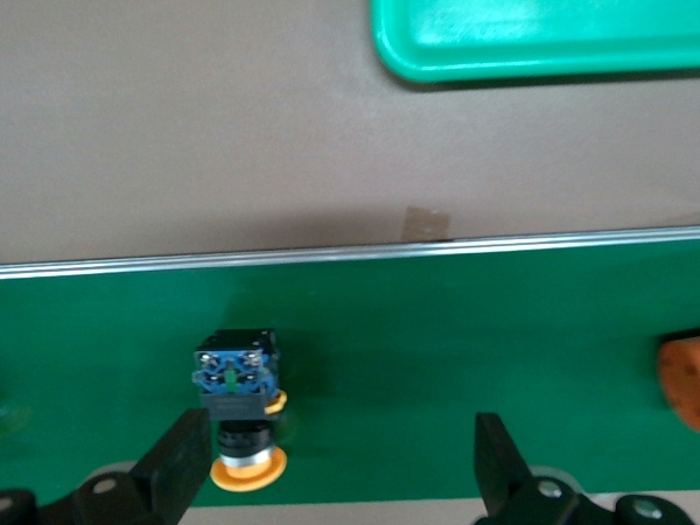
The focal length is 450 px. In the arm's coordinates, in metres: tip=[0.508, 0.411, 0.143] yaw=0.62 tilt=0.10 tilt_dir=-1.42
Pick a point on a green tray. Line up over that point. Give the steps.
Green tray: at (441, 29)
Going straight down, the gripper lands at: (361, 343)
Error right in the picture ~ 0.046 m
Error up in the picture ~ 0.171 m
Picture right, in the arm's axes = (cos(yaw), sin(yaw)) = (cos(0.62), sin(0.62)) = (0.814, 0.581)
Picture up, in the arm's axes = (-sin(yaw), cos(yaw)) = (-0.581, 0.814)
Move = error right * picture right + error up * picture up = 0.046 * (0.814, 0.581) + 0.171 * (-0.581, 0.814) = (-0.062, 0.166) m
Target = tip + move = (0.508, 0.411) + (-0.062, 0.166) = (0.446, 0.577) m
Distance to move = sqrt((-0.062)**2 + 0.166**2) = 0.177 m
Lined up already (within 0.02 m)? 0.177 >= 0.02, so no
